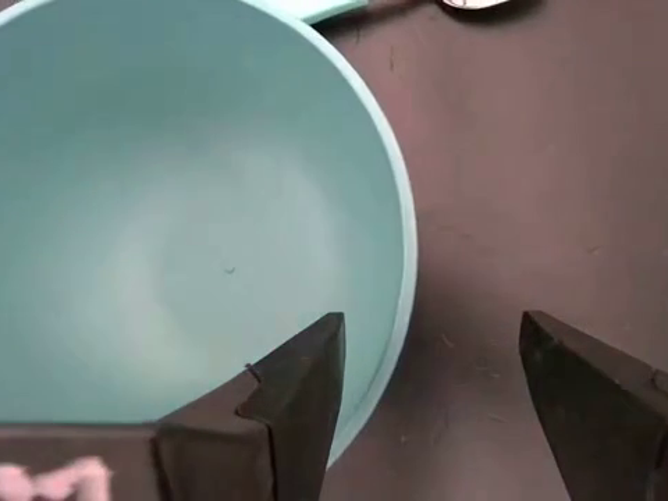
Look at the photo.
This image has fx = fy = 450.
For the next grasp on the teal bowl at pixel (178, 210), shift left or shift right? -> Left.
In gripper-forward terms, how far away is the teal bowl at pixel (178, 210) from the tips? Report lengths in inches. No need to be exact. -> 3 in.
